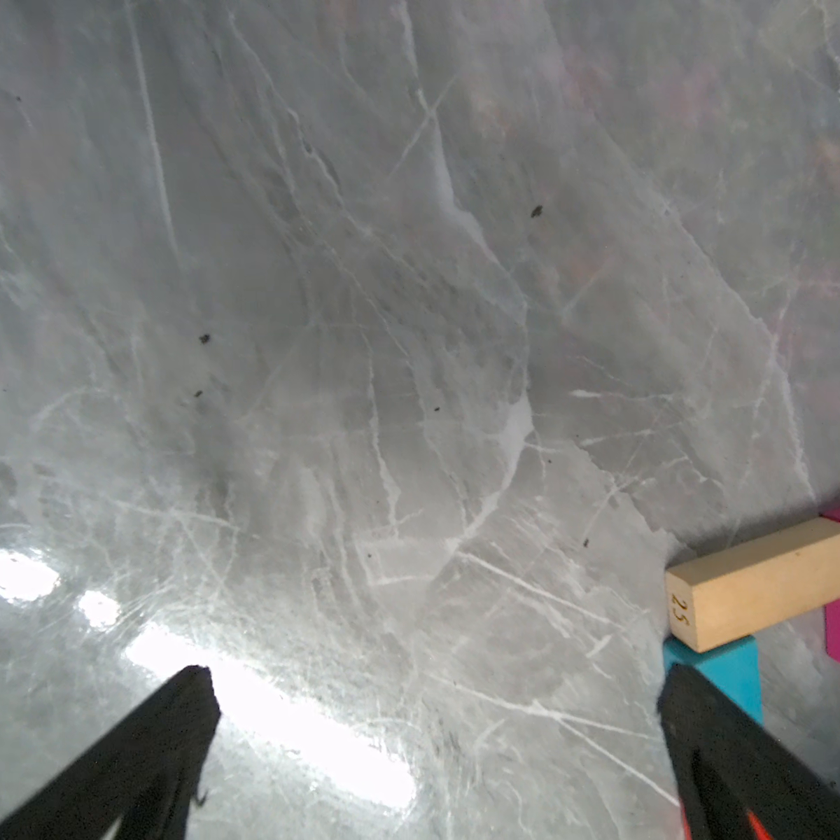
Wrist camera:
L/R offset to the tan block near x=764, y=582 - Right: 4 inches.
